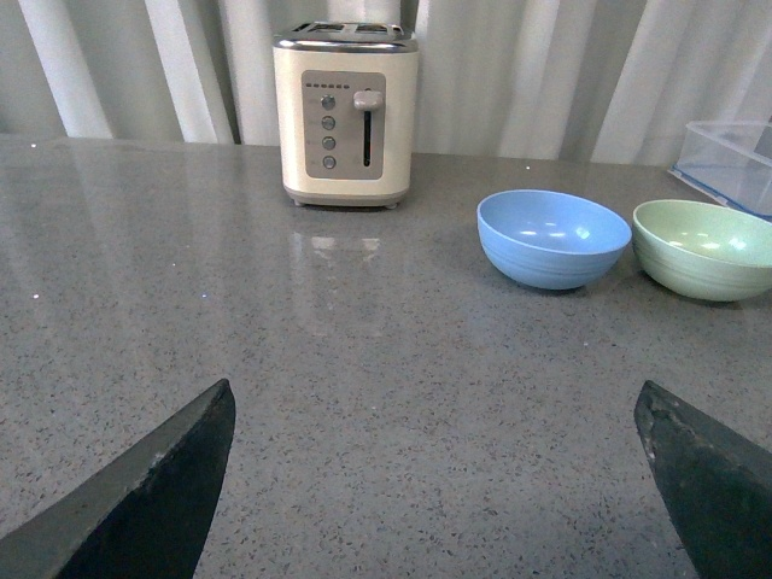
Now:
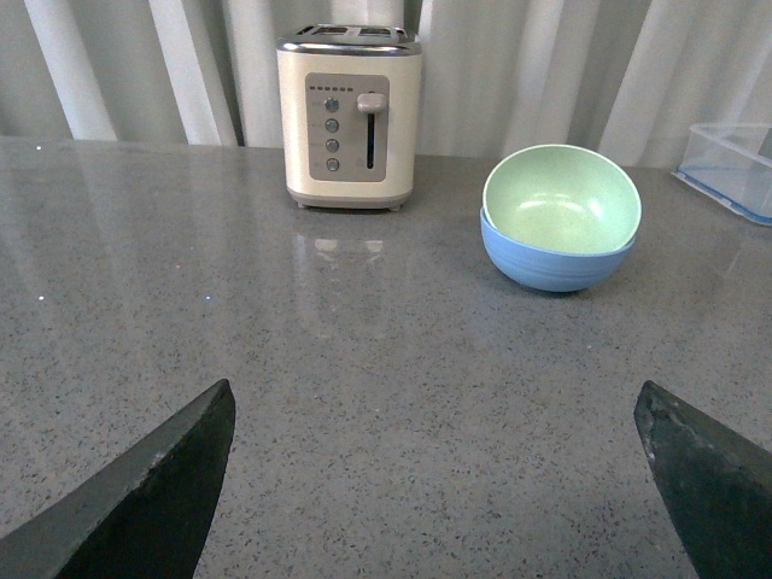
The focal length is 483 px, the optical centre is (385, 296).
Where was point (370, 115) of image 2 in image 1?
[367, 112]
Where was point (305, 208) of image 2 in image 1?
[302, 205]
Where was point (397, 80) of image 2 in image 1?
[393, 77]
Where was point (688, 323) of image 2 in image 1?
[684, 321]
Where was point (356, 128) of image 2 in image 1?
[352, 125]
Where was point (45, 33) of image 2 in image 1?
[39, 30]
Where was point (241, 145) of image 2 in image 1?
[238, 143]
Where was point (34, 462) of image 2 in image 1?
[29, 461]
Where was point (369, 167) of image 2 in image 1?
[366, 164]
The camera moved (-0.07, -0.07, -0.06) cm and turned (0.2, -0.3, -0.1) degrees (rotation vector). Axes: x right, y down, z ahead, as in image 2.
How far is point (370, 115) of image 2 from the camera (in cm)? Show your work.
Same point in image 1: (367, 112)
Lens distortion: small
With the camera's turn undone = (367, 112) rotated by (-0.2, 0.3, 0.1) degrees = (370, 114)
Shift in y = 114 - 115 = -1 px, too small to triangulate
Depth: about 49.7 cm
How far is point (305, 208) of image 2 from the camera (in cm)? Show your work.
Same point in image 1: (302, 205)
Lens distortion: small
With the camera's turn undone = (302, 205) rotated by (-0.2, 0.3, 0.1) degrees = (305, 207)
Shift in y = 207 - 208 = -1 px, too small to triangulate
Depth: about 57.8 cm
